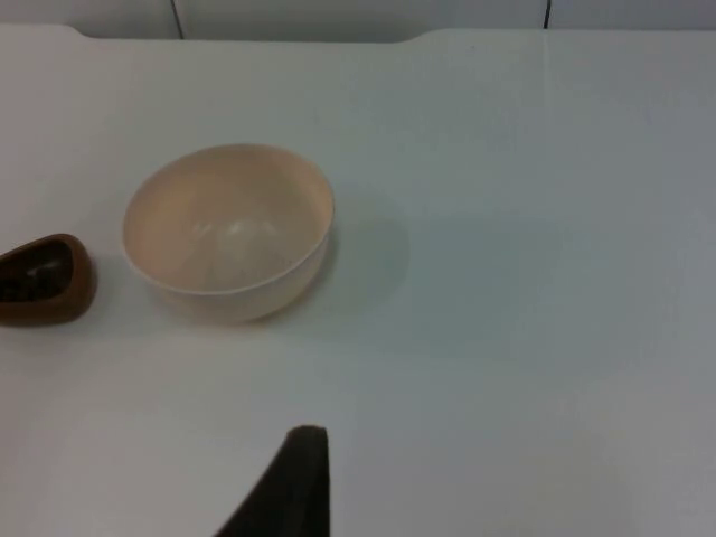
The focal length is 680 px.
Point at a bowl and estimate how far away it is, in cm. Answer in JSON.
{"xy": [228, 228], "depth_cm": 54.3}
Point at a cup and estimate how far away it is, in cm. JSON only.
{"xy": [44, 281], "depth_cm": 51.4}
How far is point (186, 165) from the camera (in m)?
0.500
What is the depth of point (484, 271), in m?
0.505
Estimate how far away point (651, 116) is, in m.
0.609
